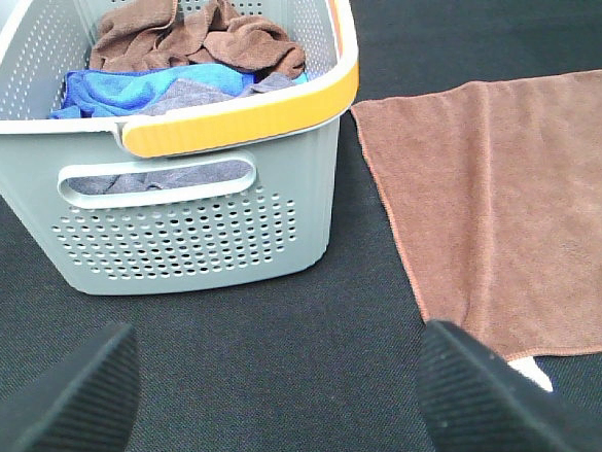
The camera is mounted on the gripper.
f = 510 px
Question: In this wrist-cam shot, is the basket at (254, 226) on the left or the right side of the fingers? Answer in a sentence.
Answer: Measured against the claw, the basket at (254, 226) lies left.

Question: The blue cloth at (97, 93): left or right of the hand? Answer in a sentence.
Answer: The lateral correction needed for the blue cloth at (97, 93) is to the left.

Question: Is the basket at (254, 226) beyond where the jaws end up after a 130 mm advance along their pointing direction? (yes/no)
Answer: Yes.

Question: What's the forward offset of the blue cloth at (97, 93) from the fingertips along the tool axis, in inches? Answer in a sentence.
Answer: Depth-wise, along the approach, the blue cloth at (97, 93) lies in front of the fingers by 15.7 in.

